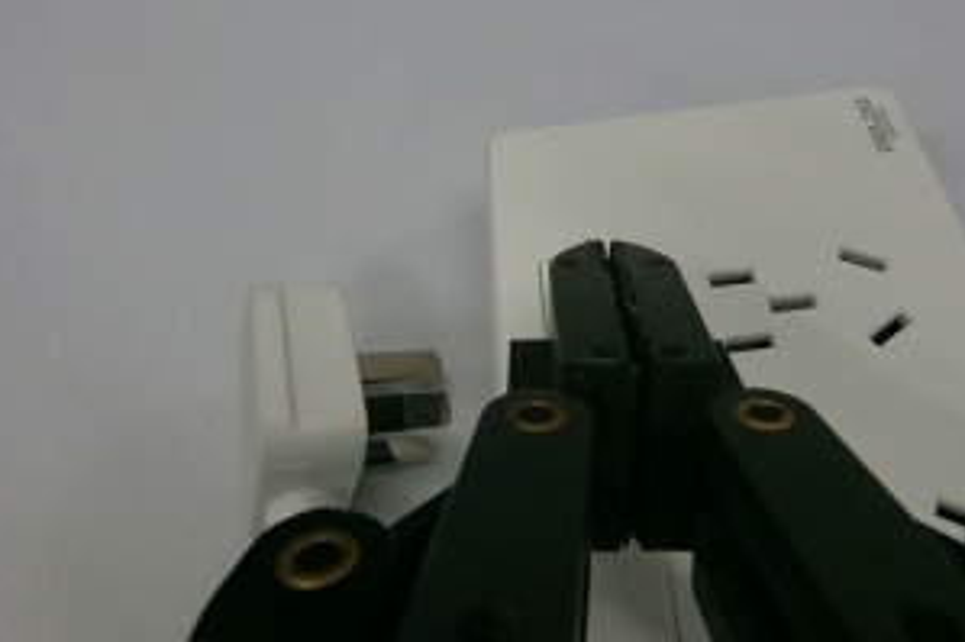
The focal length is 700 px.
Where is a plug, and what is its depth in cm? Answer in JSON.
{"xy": [314, 408], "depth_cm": 10.7}
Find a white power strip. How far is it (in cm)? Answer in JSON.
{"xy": [779, 191], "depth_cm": 13.2}
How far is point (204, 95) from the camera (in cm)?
19.9
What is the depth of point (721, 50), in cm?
18.9
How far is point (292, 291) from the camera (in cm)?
12.1
